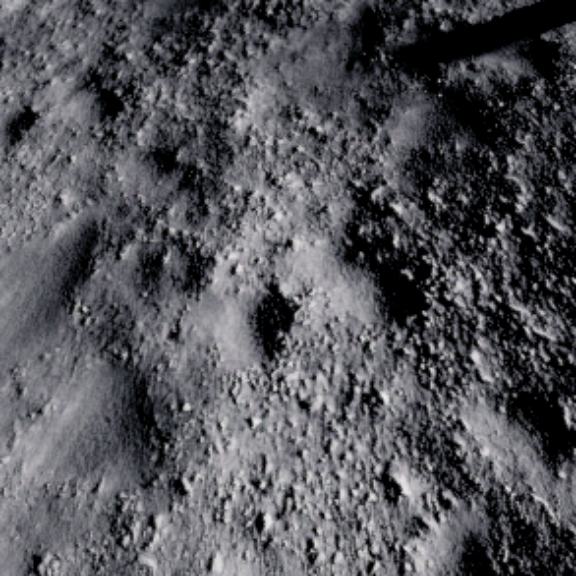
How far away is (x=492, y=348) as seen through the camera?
468 centimetres

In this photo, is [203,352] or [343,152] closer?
[203,352]

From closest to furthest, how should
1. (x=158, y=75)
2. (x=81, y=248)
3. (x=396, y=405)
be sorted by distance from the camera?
1. (x=396, y=405)
2. (x=81, y=248)
3. (x=158, y=75)

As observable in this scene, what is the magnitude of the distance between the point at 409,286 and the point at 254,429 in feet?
5.34

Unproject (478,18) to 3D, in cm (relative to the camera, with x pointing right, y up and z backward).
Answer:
(220, 309, -678)

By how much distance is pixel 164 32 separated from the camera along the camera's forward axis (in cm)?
763

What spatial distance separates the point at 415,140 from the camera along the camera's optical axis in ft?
19.7

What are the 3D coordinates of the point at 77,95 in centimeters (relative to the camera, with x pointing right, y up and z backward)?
(-248, 229, -714)

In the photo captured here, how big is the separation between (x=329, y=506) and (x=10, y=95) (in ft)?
19.8

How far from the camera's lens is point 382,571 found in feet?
12.9

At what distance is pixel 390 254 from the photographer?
5.24m

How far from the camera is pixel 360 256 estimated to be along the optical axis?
5255 mm

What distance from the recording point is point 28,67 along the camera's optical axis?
7.61 meters

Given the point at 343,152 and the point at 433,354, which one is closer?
the point at 433,354

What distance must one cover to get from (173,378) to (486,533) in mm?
2278

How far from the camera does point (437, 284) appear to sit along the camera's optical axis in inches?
199

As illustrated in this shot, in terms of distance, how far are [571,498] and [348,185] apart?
9.76 ft

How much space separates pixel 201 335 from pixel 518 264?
2569mm

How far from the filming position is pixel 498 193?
18.2 ft

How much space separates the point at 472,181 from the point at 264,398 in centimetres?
273

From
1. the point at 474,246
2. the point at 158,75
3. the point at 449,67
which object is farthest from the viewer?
the point at 158,75

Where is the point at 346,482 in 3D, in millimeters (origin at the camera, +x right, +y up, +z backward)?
(374, -1172, -4233)

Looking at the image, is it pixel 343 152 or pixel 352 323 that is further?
pixel 343 152
